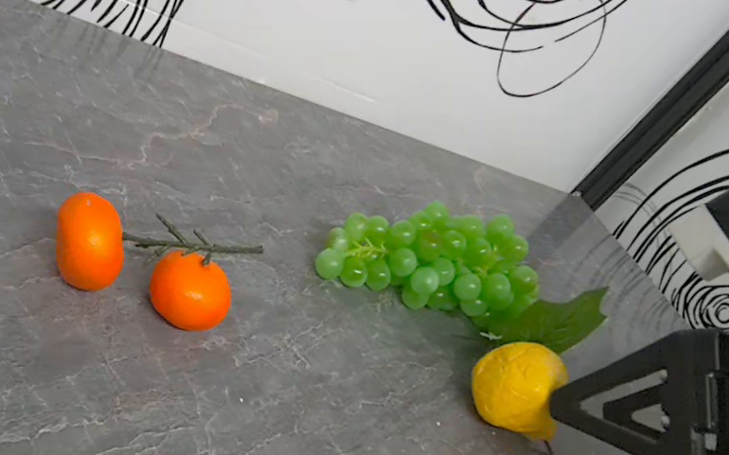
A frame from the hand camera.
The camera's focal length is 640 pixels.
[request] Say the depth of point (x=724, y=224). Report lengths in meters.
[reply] Roughly 0.400 m.
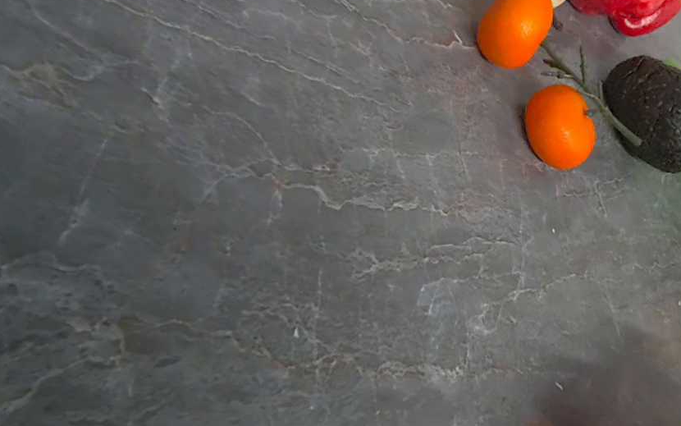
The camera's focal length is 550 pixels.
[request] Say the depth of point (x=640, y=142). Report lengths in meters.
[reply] Roughly 0.322 m.
